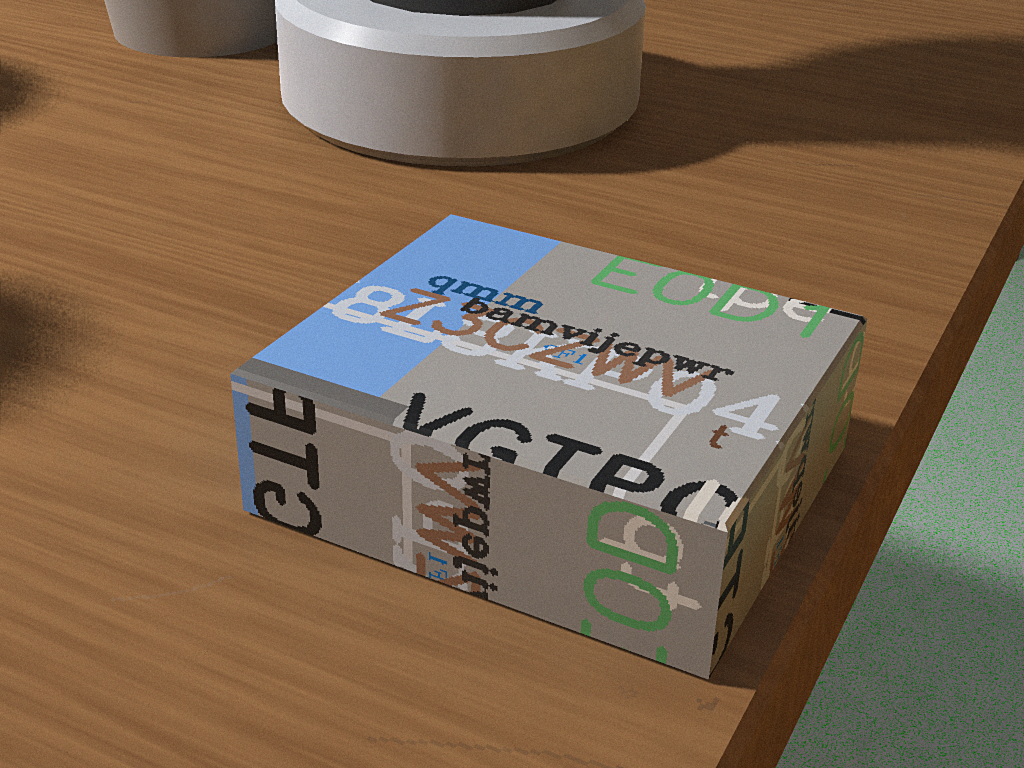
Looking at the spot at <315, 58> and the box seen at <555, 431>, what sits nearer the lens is the box seen at <555, 431>.
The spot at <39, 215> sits 339 millimetres from the camera.
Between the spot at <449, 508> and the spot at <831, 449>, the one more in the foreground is the spot at <449, 508>.
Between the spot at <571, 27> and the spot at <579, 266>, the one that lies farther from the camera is the spot at <571, 27>.
